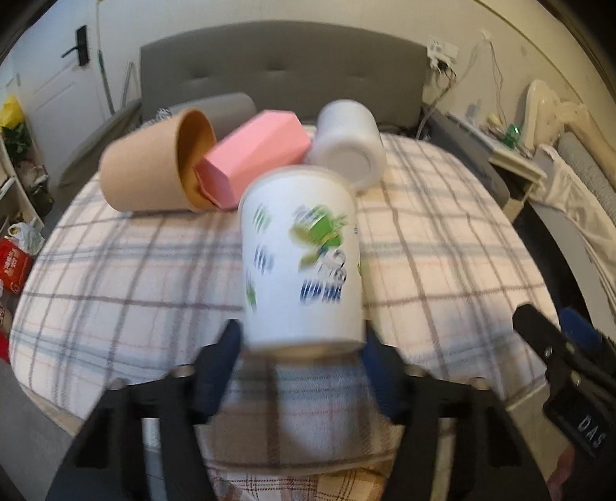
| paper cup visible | Yes |
